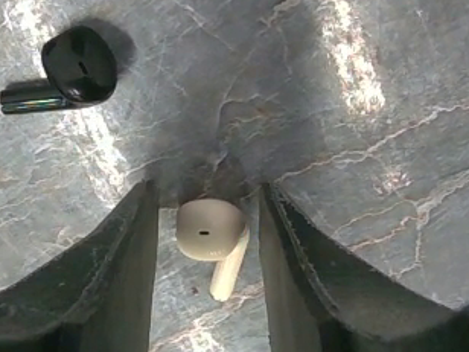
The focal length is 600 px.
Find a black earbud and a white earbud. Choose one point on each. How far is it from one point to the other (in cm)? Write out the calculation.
Black earbud: pixel (78, 60), depth ≈ 13.0 cm
White earbud: pixel (210, 227), depth ≈ 14.6 cm
Gap across the image ≈ 4.9 cm
Depth gap = 14.6 - 13.0 = 1.6 cm
Total distance = sqrt(gap across the image^2 + depth gap^2) = sqrt(4.9^2 + 1.6^2) = 5.2 cm
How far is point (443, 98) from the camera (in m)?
0.141
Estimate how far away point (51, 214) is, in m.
0.156
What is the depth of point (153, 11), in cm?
13.5
